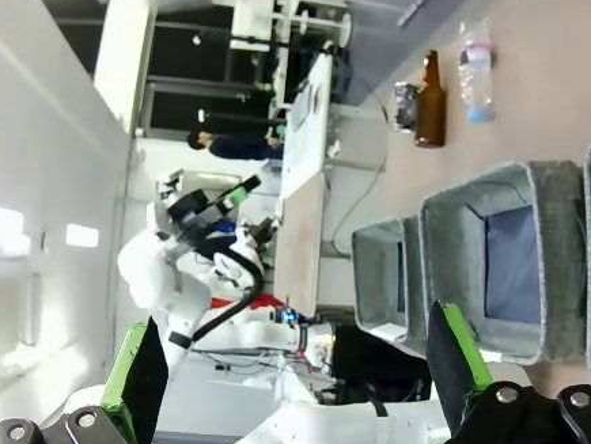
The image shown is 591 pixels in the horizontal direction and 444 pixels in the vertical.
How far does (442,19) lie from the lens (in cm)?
286.9

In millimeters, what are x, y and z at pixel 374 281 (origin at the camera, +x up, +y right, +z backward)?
(-136, 179, -1103)

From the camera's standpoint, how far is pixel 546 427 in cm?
9.1

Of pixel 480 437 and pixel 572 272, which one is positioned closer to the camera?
pixel 480 437

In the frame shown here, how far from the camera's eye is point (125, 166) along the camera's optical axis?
5.03m

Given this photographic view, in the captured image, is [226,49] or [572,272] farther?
[226,49]

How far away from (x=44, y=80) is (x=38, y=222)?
95.8cm

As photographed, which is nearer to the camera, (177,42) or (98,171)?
(98,171)

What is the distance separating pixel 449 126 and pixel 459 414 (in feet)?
2.78

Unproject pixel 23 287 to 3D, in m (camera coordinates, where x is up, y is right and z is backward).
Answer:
(-0.422, -1.709, -2.765)

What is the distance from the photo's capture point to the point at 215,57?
5.08 metres

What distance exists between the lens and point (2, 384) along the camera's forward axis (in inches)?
94.49

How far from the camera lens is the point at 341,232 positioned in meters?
2.83

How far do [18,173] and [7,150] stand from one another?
0.21 m

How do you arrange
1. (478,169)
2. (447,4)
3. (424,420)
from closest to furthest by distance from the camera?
(478,169) → (424,420) → (447,4)

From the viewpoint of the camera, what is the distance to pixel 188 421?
4.68 metres

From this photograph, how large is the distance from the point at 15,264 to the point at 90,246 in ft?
4.73

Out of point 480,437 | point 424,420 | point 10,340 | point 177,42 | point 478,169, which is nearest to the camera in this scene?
point 480,437

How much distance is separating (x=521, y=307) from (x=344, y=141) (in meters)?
2.31

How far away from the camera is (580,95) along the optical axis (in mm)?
520

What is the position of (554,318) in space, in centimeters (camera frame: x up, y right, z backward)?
(-10.0, 26.8, -45.3)

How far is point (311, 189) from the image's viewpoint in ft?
7.33

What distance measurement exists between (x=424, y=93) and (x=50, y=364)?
10.742ft
